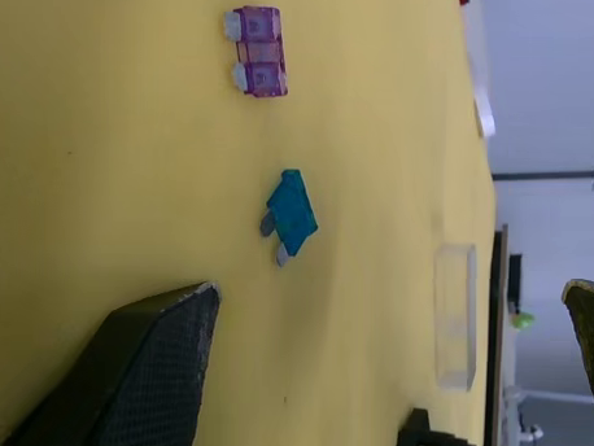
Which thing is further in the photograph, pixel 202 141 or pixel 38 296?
pixel 202 141

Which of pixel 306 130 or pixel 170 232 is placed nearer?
pixel 170 232

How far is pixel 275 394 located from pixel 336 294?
1.92 inches

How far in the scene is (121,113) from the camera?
85 millimetres

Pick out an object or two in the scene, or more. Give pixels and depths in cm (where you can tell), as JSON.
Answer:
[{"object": "purple fuse", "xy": [257, 51], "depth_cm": 11.8}, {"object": "clear cover", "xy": [453, 315]}]

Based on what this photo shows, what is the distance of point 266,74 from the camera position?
12.0 centimetres

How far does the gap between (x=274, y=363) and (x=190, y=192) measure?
0.05 m

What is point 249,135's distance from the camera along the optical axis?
12.0 cm

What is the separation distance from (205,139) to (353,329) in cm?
10.1

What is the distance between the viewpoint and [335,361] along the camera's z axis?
0.16 m

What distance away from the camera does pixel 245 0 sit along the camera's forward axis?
121 mm

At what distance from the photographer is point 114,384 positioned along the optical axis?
6.3cm

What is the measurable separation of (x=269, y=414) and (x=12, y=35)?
9.3cm

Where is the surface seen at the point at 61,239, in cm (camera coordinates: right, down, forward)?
(-3.2, 0.2, 7.3)

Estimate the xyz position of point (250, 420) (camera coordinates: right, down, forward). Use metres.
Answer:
(-0.010, 0.045, 0.114)

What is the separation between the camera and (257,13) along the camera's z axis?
0.385 feet

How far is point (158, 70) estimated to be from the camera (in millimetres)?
93

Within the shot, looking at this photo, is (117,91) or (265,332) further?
(265,332)
